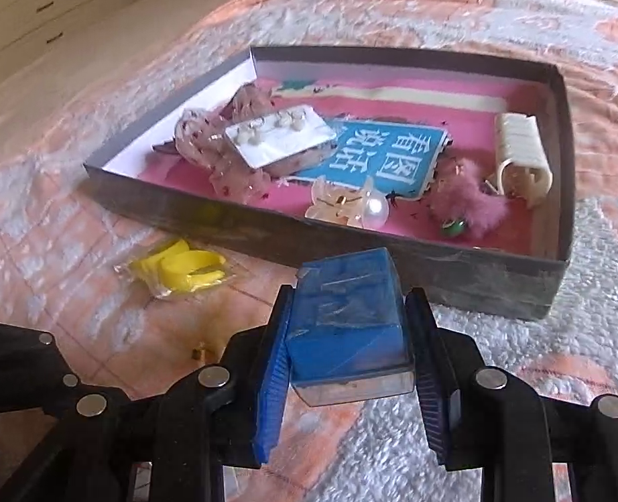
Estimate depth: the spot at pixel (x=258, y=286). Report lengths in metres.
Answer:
0.213 metres
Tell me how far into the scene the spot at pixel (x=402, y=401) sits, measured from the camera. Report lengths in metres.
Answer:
0.161 metres
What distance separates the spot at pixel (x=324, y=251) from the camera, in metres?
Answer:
0.191 metres
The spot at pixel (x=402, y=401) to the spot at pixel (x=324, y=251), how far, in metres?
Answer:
0.076 metres
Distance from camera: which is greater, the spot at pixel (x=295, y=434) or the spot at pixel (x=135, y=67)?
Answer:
the spot at pixel (x=135, y=67)
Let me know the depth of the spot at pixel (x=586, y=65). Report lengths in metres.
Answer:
0.336 metres
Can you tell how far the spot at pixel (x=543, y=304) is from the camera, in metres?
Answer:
0.154 metres
